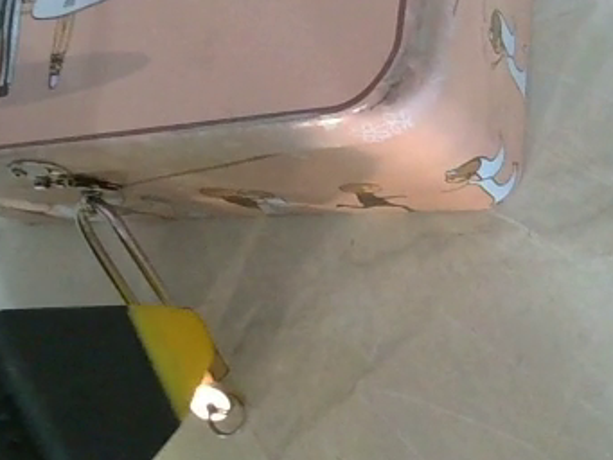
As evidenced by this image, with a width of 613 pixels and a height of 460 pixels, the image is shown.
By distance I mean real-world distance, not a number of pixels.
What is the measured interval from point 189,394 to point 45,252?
0.499ft

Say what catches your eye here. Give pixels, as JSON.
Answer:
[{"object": "shackle", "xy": [117, 254]}]

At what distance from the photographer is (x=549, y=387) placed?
194 mm

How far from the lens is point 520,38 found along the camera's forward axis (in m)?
0.206

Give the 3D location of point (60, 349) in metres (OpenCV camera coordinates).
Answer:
(-0.062, 0.030, 0.175)

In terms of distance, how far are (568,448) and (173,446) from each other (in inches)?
5.51

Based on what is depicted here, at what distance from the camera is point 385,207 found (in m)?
0.223

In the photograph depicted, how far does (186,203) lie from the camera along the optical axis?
0.246 meters

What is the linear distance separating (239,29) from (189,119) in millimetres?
24

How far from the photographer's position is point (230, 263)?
0.261m

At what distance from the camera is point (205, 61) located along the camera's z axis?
0.557ft

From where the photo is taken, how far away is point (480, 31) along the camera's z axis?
0.172 meters

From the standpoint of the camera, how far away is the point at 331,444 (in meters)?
0.224

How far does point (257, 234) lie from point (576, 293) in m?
0.113

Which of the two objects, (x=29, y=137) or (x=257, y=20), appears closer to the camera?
(x=257, y=20)

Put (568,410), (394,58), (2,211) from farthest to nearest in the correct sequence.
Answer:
(2,211), (568,410), (394,58)

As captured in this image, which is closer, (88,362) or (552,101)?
(88,362)

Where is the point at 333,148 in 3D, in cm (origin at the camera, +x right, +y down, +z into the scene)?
(0.6, -1.9, 16.7)
